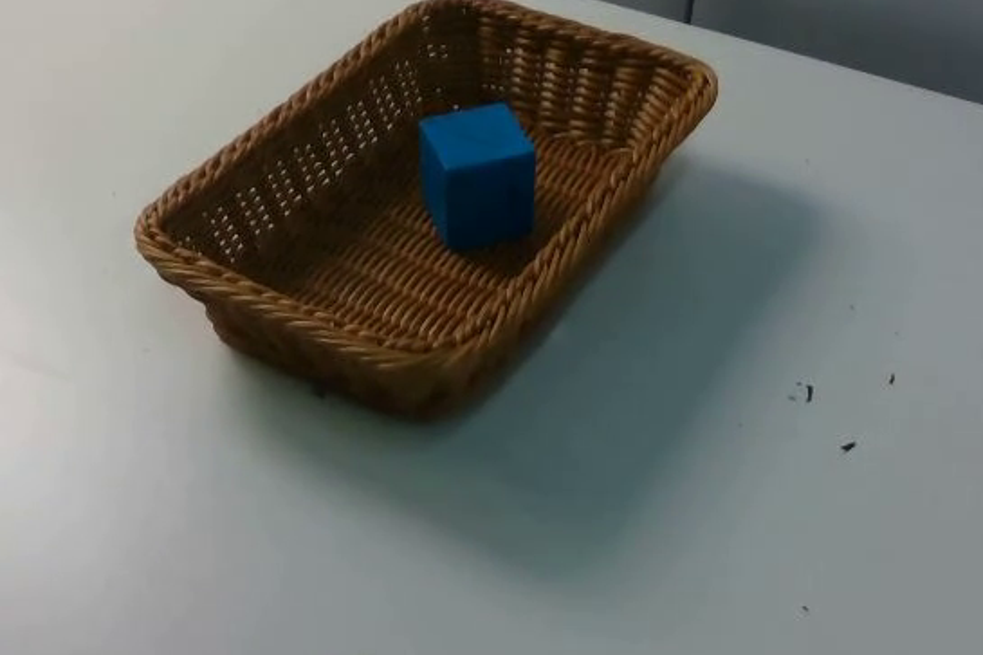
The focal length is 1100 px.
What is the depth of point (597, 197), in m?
0.527
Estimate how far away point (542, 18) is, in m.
0.643
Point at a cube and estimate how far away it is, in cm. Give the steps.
Position in the image: (477, 172)
Edge pixels: (465, 108), (493, 244)
Size in the image = sqrt((493 - 465)^2 + (244 - 108)^2) = 139 px
True size: about 7.2 cm
Depth = focal length * true size / size in the image = 1100 * 7.2 / 139 = 57.0 cm
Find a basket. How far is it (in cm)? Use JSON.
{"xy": [314, 322], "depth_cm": 47.3}
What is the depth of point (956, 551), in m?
0.463
